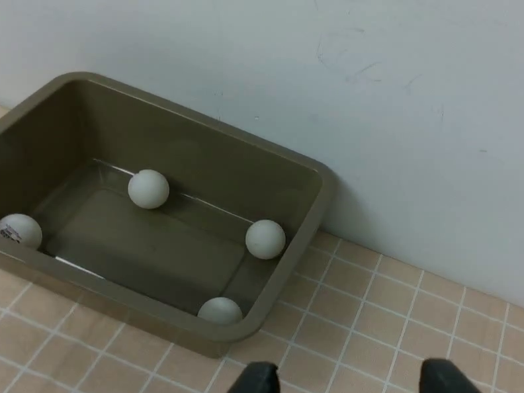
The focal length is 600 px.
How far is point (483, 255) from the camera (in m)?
0.623
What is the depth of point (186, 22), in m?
0.543
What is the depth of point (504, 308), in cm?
64.6
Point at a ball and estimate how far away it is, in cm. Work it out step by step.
Position in the image: (149, 184)
Endpoints: (128, 189), (169, 189)
Apparent size = 169 - 128 = 41 px
Real size ≈ 4.0 cm
Distance from the camera = focal length × real size / apparent size = 600 × 4.0 / 41 = 58.5 cm
